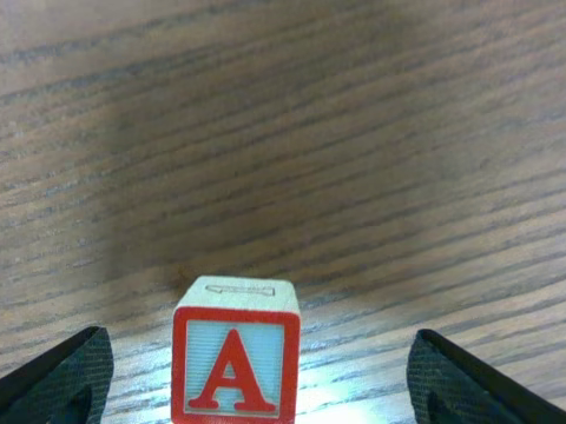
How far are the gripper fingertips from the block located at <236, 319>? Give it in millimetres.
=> Approx. 9 millimetres.
